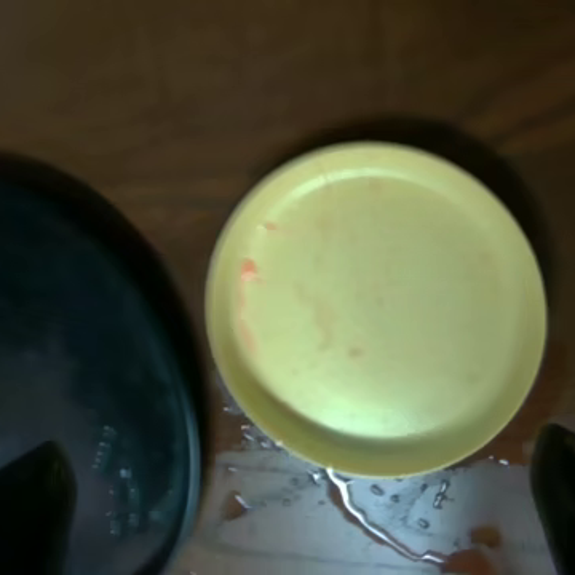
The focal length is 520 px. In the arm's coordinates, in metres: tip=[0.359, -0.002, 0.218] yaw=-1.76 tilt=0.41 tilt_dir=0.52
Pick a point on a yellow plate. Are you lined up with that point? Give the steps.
Yellow plate: at (376, 288)
Going straight down, the gripper lands at: (392, 300)
Error right in the picture ~ -0.010 m
Error up in the picture ~ 0.007 m
Picture right, in the arm's axes = (cos(yaw), sin(yaw)) = (cos(-1.76), sin(-1.76)) = (-0.188, -0.982)
Picture up, in the arm's axes = (-sin(yaw), cos(yaw)) = (0.982, -0.188)
Move = error right * picture right + error up * picture up = -0.010 * (-0.188, -0.982) + 0.007 * (0.982, -0.188) = (0.009, 0.009) m
Target = tip + move = (0.359, -0.002) + (0.009, 0.009) = (0.368, 0.007) m
Length of the move = sqrt(0.009**2 + 0.009**2) = 0.013 m
Lined up (within 0.02 m)? 0.013 < 0.02, so yes
